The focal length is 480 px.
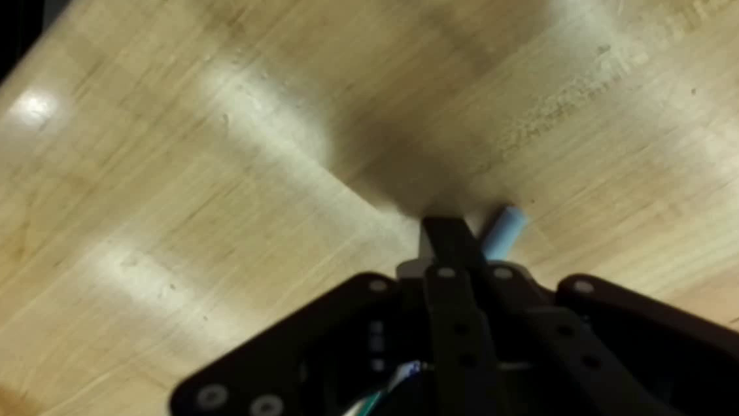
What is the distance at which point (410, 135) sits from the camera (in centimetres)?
15.4

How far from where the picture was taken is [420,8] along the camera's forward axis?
0.137 metres

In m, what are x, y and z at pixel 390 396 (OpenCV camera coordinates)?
(0.004, 0.034, 0.089)

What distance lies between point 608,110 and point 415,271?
0.076m

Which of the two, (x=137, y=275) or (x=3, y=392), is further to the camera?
(x=3, y=392)

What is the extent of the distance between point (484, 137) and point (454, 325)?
74 mm

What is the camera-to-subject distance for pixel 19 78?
157 millimetres

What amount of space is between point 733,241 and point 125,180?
0.684 feet

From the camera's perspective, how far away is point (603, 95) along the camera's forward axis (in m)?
0.144

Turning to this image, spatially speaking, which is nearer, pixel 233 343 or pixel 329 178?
pixel 329 178

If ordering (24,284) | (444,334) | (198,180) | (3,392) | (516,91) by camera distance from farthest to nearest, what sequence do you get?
(3,392), (24,284), (198,180), (516,91), (444,334)

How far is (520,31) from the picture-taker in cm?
13.8

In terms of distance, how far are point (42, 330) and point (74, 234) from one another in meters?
0.054

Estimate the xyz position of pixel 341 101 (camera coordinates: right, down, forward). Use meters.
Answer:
(-0.009, -0.034, 0.150)

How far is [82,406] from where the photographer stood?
218 millimetres

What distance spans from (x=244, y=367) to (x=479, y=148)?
0.326 feet

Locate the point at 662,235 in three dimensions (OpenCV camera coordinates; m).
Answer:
(0.098, 0.009, 0.163)

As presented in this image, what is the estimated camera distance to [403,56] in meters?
0.143

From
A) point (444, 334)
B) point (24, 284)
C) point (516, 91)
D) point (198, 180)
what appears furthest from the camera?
point (24, 284)

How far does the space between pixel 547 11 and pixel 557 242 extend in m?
0.075

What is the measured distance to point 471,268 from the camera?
13.3 cm

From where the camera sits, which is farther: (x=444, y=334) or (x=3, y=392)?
(x=3, y=392)

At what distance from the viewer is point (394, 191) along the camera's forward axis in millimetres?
162
